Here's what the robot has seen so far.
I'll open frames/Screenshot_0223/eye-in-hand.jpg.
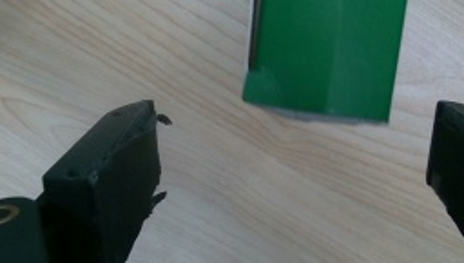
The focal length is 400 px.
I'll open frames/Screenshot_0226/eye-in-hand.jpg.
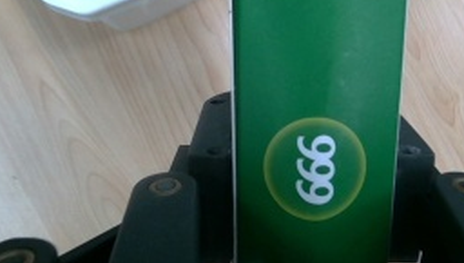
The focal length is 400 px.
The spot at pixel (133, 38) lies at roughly 29.9 centimetres from the camera.
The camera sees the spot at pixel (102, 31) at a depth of 29.6 centimetres.
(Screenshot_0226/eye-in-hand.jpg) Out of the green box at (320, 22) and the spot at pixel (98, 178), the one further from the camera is the spot at pixel (98, 178).
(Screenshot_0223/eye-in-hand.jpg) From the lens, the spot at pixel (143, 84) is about 21.5 centimetres away.
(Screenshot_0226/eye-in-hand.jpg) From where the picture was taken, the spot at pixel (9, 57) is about 29.1 centimetres away.
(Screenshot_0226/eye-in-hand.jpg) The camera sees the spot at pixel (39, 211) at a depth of 30.4 centimetres.
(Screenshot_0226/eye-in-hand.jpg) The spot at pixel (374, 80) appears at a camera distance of 6.4 centimetres.
